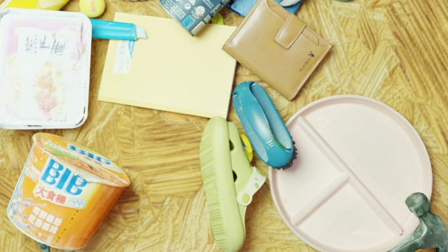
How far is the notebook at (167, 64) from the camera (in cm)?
94.2
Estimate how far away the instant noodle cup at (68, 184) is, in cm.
85.8
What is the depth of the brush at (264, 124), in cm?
87.3
